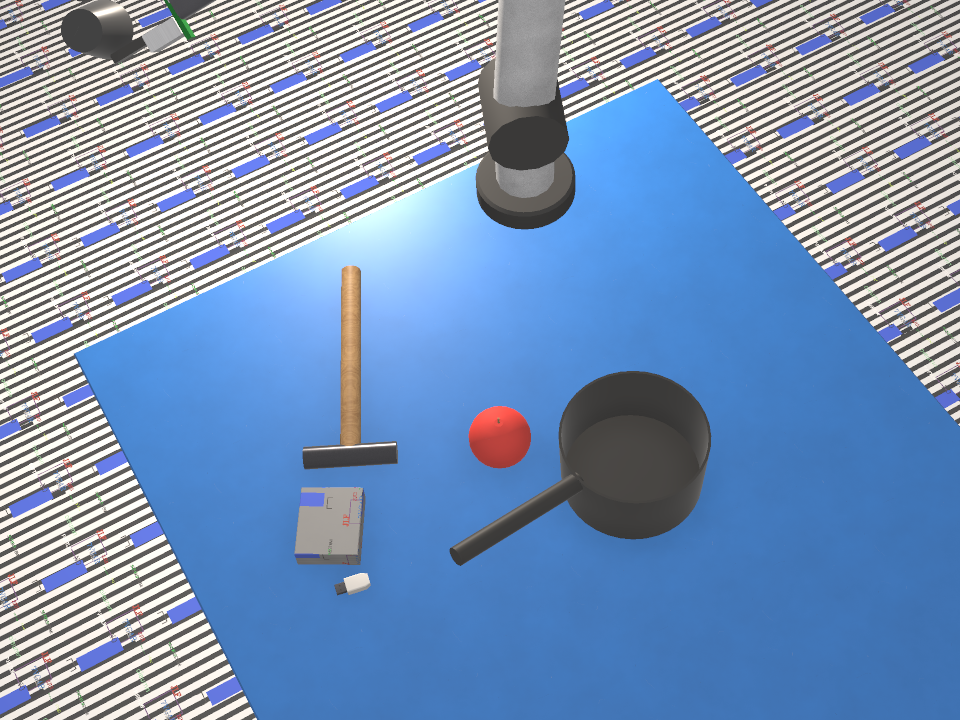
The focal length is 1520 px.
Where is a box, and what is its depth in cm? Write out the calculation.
Location: (330, 526)
Edges: (327, 564), (332, 488)
Apparent size = √((332 - 327)² + (564 - 488)²) = 76 px
Actual size ≈ 9.0 cm
Distance from the camera = focal length × actual size / apparent size = 1520 × 9.0 / 76 = 180.0 cm
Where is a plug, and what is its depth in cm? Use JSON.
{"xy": [353, 584], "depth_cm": 170.8}
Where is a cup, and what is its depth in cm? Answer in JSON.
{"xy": [97, 28], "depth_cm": 164.2}
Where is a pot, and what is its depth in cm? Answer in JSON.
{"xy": [619, 459], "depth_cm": 178.3}
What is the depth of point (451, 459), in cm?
179.9
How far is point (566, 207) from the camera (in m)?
1.98
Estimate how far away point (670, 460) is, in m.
1.78
